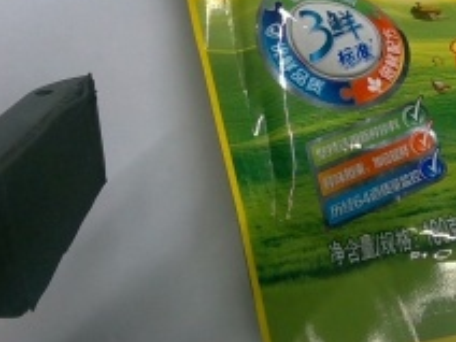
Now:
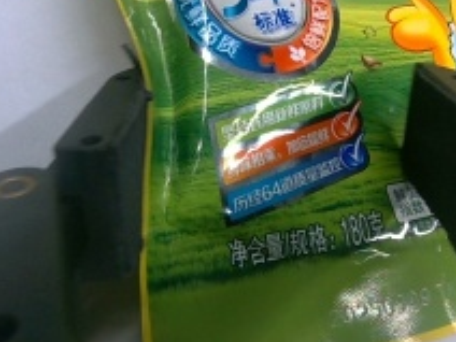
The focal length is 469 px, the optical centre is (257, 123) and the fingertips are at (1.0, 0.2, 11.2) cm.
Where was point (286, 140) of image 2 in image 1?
[372, 157]
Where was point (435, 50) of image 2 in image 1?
out of view
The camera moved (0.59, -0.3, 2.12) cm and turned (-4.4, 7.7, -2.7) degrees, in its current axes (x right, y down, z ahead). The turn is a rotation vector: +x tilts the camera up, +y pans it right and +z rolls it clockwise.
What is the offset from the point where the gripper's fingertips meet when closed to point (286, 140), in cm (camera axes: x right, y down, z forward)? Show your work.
Same point in image 1: (372, 157)
Lens distortion: small
With the camera's turn undone = (372, 157) rotated by (4.4, -7.7, 2.7) degrees = (306, 124)
Disparity in x = 306 - 286 = 20 px
Pixels from centre = 306 - 257 = 49 px
Depth = (focal length × move right - pixels from centre × move ahead) / disparity = (469 × 0.59 - 49 × 2.12) / 20 = (276.71 - 103.88) / 20 = 172.83 / 20 = 8.6 cm
Right of the camera = (x - centre x) × depth / focal length = (286 - 257) × 8.6 / 469 = 0.5 cm
Down from the camera = (y - centre y) × depth / focal length = (140 - 123) × 8.6 / 469 = 0.3 cm
Offset = (right, down, depth) - fingertips = (0.5, 0.3, 8.6) - (1.0, 0.2, 11.2) = (-0.5, 0.1, -2.6) cm
If I closed now, would that point be between the fingertips? yes
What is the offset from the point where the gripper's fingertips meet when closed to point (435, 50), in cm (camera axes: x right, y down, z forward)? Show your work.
Same point in image 1: out of view, so can't triangulate
Estimated depth ≈ 11.8 cm
Right of the camera = (x - centre x) × depth / focal length = (435 - 257) × 11.8 / 469 = 4.5 cm
Down from the camera = (y - centre y) × depth / focal length = (50 - 123) × 11.8 / 469 = -1.8 cm
Offset = (right, down, depth) - fingertips = (4.5, -1.8, 11.8) - (1.0, 0.2, 11.2) = (3.5, -2.0, 0.6) cm
If I closed now, would that point be between the fingertips? maybe
